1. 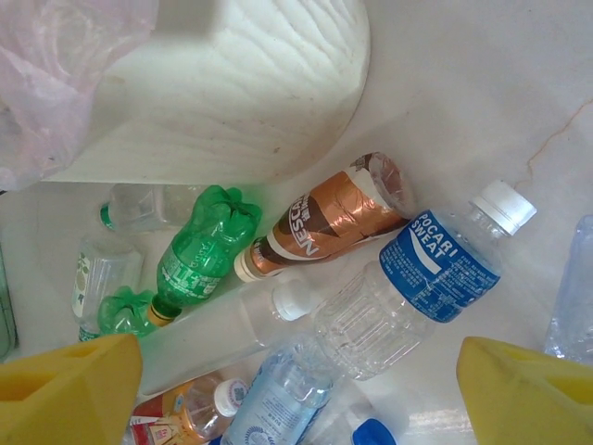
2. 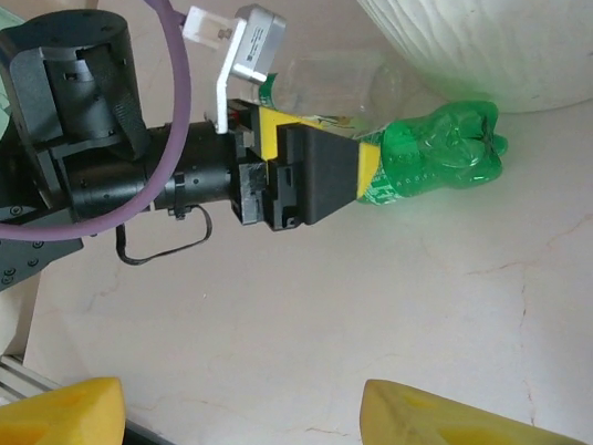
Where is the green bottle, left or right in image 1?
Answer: Left.
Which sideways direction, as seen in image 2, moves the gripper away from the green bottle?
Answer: Left.
